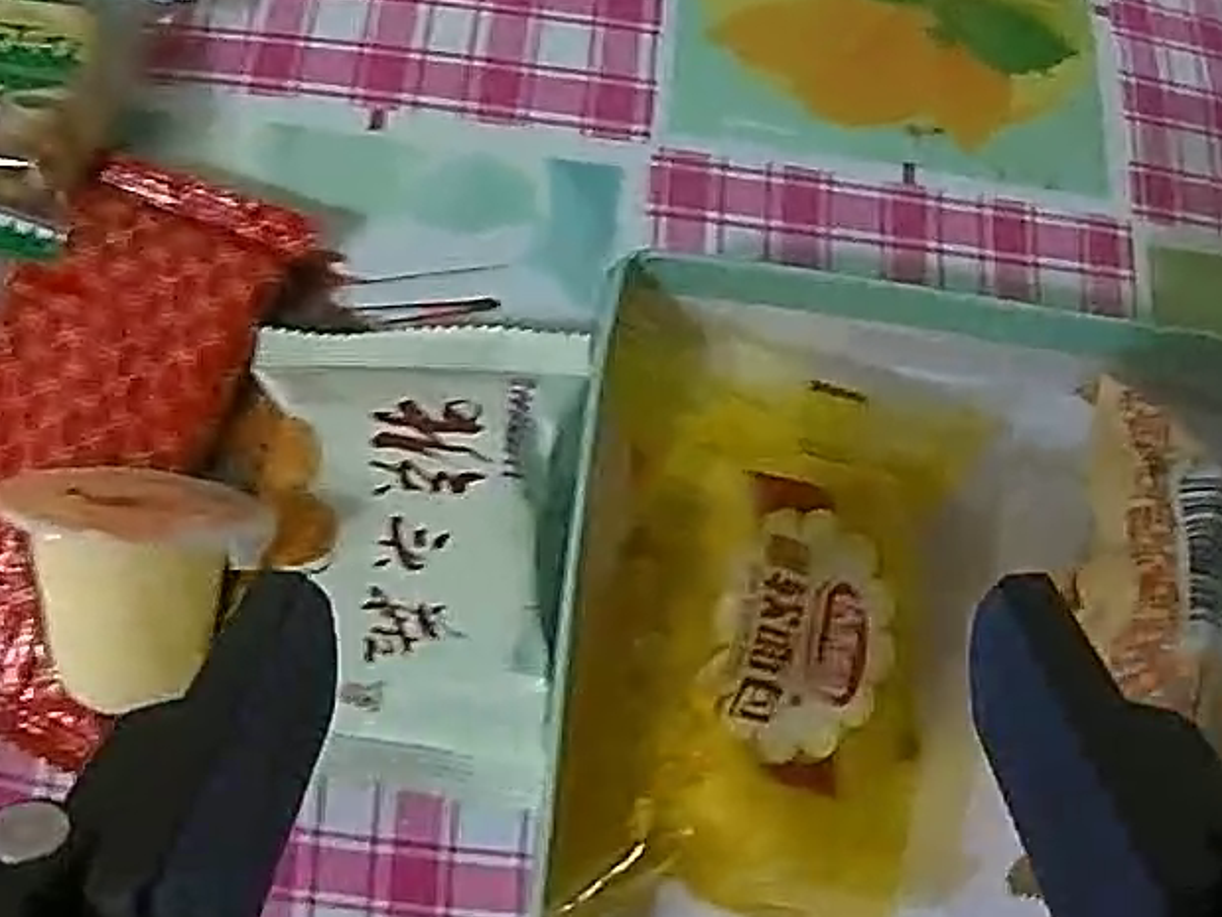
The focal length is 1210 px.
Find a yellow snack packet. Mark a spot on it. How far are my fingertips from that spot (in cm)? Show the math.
Where the fingertips would meet: at (642, 600), depth ≈ 13.1 cm
Yellow snack packet: at (744, 740), depth ≈ 18.3 cm
Ahead = object depth - fingertip depth = 18.3 - 13.1 = 5.2 cm
Right of the fingertips ≈ 1.6 cm
Down from the fingertips ≈ 3.8 cm
Straight-line distance = √(ahead² + right² + down²) = √(5.2² + 1.6² + 3.8²) = 6.6 cm
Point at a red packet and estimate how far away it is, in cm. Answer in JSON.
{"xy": [119, 348], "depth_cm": 22.5}
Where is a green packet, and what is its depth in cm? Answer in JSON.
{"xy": [10, 81], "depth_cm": 22.5}
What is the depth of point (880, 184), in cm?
28.2
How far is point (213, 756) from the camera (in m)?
0.08
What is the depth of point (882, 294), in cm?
23.8
